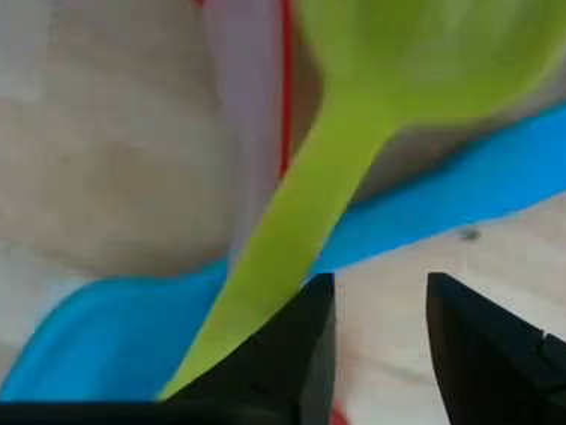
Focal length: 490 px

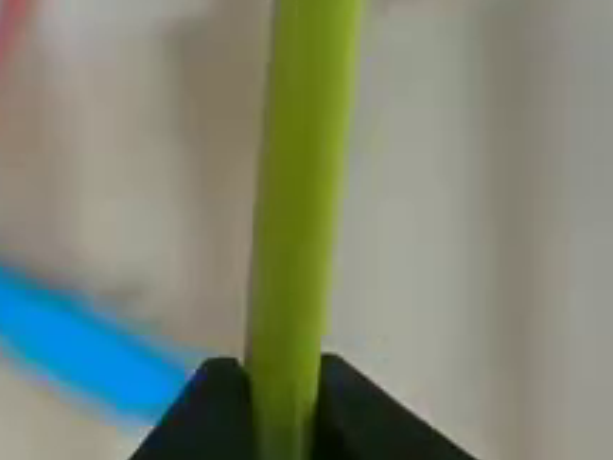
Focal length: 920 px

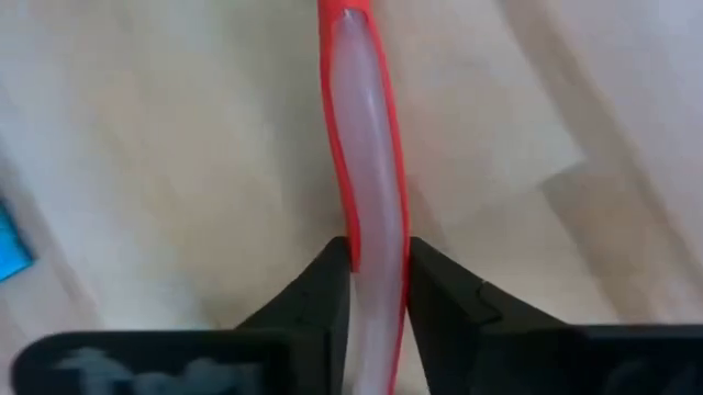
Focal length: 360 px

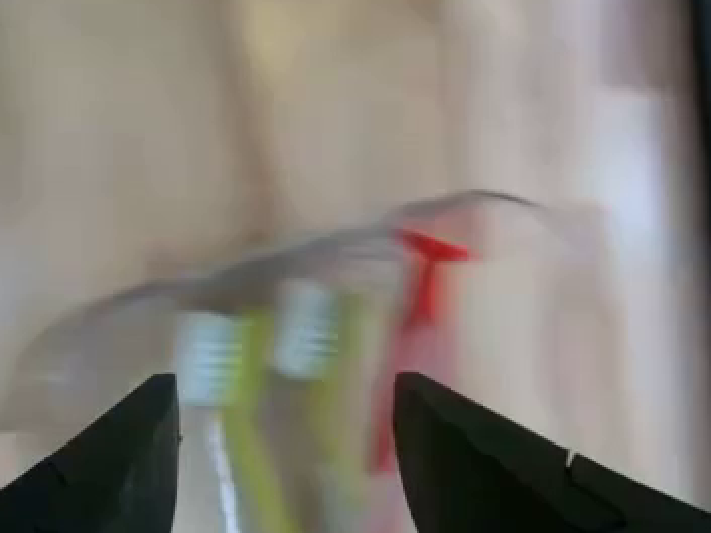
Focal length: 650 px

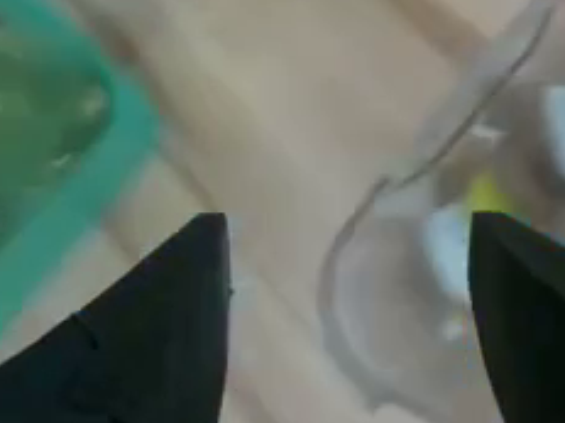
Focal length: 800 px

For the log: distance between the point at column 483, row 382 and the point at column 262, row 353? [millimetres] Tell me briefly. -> Around 92 mm, point to point.
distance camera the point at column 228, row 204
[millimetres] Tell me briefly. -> Estimated at 354 mm.
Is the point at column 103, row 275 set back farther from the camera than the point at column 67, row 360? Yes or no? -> yes
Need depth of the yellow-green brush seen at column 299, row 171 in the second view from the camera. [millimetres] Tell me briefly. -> About 96 mm.
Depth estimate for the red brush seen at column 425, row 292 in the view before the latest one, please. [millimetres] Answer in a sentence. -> I'd say 315 mm.
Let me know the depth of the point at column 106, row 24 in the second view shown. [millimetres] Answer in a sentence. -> Its depth is about 240 mm.
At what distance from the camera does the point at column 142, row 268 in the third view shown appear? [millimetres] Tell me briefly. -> Close to 135 mm.
